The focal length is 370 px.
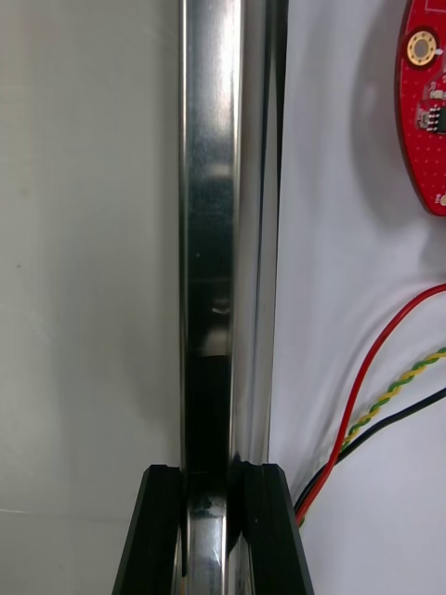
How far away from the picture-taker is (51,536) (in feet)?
0.435

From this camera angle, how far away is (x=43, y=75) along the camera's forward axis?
9.3 cm

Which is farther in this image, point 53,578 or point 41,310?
point 53,578

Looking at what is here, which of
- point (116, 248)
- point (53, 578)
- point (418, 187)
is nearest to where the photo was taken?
point (418, 187)

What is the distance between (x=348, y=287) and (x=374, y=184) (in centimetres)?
2.8

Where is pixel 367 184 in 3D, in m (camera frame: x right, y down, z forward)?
(0.039, -0.029, 0.094)

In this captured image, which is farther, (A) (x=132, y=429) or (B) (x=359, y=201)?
(A) (x=132, y=429)

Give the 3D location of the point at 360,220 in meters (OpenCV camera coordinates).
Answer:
(0.038, -0.020, 0.096)

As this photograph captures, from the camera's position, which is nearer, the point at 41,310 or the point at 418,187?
the point at 418,187

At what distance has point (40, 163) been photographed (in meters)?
0.099

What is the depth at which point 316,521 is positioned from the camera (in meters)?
0.122

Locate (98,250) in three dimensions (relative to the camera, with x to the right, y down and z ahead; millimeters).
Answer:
(-34, -13, 105)

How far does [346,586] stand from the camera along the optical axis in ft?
0.420

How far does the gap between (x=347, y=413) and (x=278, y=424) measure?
0.021 metres

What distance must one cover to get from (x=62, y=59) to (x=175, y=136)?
0.034m

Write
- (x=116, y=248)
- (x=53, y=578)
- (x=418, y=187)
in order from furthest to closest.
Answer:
(x=53, y=578)
(x=116, y=248)
(x=418, y=187)

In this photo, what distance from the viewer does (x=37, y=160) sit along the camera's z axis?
0.324 ft

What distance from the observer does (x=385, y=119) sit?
91 mm

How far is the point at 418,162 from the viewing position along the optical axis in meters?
0.081

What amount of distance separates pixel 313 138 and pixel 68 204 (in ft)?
0.223

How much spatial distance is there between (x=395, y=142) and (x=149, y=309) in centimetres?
8.0

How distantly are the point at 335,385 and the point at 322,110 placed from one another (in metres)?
0.075

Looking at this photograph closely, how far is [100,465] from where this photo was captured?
124 millimetres
